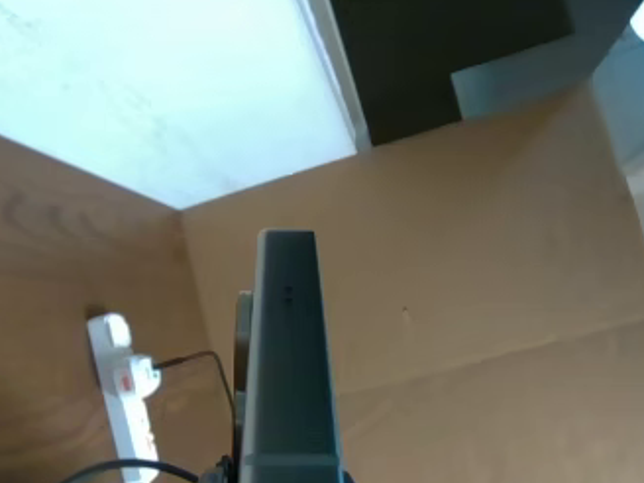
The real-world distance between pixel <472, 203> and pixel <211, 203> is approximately 47.9 cm.
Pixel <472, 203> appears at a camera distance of 111.9 cm.
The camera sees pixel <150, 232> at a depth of 105.3 cm.
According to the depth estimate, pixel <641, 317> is 104.8 cm from the camera.
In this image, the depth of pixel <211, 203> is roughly 121.2 cm.
